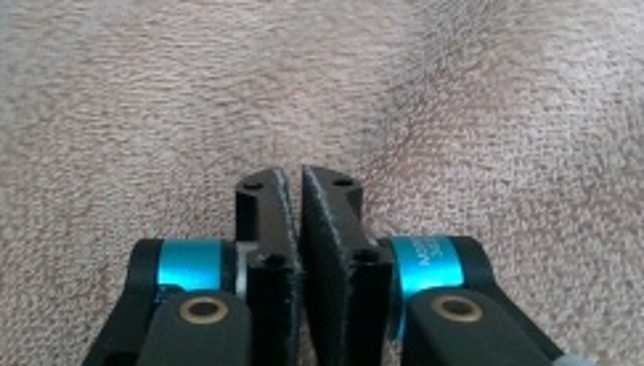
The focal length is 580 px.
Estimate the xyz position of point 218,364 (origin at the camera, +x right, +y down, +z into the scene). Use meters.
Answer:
(-0.011, 0.019, 0.060)

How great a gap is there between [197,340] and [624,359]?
0.307ft

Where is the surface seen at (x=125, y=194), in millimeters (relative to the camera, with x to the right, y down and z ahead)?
(-44, 3, 123)

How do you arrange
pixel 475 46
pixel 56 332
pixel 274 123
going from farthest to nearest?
pixel 475 46 → pixel 274 123 → pixel 56 332

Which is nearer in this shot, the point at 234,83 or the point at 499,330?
the point at 499,330

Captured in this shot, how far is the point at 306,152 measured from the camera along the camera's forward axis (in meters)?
0.133

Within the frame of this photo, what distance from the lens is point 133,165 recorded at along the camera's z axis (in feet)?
0.414

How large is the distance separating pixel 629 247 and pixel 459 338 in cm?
9.8

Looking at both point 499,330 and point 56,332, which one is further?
point 56,332

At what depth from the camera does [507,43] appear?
0.523 feet

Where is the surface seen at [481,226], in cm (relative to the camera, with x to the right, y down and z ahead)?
(3.5, 1.0, 13.5)

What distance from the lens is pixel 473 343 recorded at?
65 millimetres

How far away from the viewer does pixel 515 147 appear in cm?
15.1

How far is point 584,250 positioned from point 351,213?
0.077 meters

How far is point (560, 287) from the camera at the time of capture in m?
0.129

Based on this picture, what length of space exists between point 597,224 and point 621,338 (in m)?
0.032

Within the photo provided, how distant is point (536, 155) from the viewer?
0.151 metres

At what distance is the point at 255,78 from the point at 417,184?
4.6cm

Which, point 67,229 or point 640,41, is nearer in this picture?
point 67,229

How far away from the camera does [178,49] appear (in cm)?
13.9

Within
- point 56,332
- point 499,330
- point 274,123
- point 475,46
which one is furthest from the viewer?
point 475,46

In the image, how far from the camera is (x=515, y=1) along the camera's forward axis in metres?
0.163

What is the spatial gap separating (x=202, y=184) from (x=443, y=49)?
0.249 feet
